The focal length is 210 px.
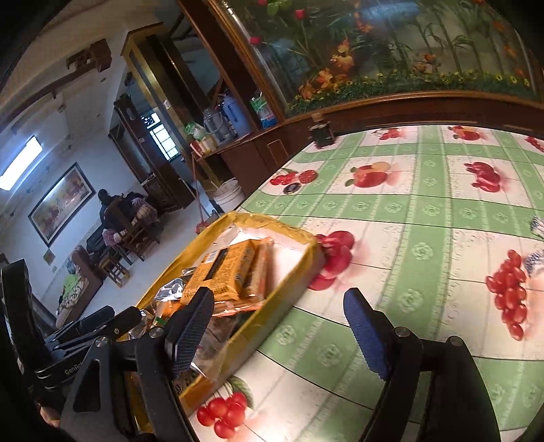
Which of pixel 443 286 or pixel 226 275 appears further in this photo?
pixel 226 275

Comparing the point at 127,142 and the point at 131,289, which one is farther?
the point at 127,142

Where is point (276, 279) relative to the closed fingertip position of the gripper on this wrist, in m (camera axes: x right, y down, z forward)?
(-0.003, 0.016, 0.114)

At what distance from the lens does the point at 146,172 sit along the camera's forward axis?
12.714 feet

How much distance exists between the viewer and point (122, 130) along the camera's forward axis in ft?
10.290

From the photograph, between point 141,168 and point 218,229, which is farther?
point 141,168

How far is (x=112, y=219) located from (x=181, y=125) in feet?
5.847

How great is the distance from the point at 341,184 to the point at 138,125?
12.877ft

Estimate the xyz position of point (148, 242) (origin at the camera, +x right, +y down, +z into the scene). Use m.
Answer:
(-2.106, 0.142, 2.964)

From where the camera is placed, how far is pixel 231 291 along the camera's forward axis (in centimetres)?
18.6

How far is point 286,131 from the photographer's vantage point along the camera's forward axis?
1335mm

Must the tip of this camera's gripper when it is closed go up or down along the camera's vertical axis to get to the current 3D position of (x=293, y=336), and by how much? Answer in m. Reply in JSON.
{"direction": "down", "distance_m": 0.059}

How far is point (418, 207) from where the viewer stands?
220 millimetres

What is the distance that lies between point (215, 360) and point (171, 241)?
2.925 m

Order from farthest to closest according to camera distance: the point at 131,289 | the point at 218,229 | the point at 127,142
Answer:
the point at 127,142, the point at 131,289, the point at 218,229

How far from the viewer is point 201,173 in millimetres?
2184

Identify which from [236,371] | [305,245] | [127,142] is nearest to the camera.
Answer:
[236,371]

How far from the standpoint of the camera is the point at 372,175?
319 millimetres

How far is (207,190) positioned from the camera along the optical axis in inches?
92.64

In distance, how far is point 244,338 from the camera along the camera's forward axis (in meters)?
0.165

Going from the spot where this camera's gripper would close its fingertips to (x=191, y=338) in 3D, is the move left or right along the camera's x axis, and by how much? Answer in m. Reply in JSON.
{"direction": "left", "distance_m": 0.039}

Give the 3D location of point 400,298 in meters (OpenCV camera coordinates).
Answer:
(0.109, 0.057, 0.157)

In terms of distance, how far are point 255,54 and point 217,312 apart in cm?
153.6

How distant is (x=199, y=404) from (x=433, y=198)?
1.193 ft

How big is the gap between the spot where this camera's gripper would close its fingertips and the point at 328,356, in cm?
8.1

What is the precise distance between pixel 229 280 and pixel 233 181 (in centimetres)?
193.9

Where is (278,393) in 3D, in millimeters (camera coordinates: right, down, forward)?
(1, 135, 140)
